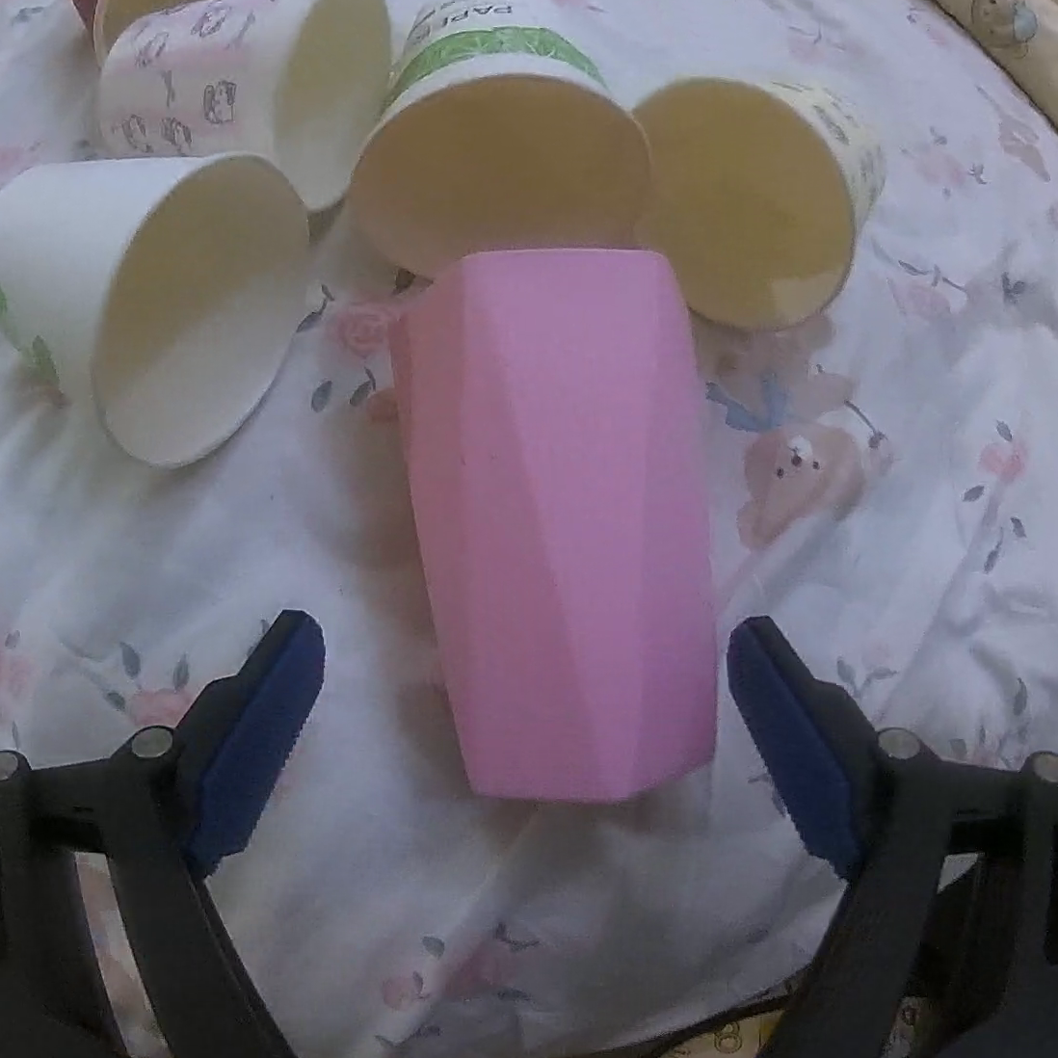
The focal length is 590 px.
What's the actual width across the pink cup @ (549,390)? A rough figure will do.
0.05 meters
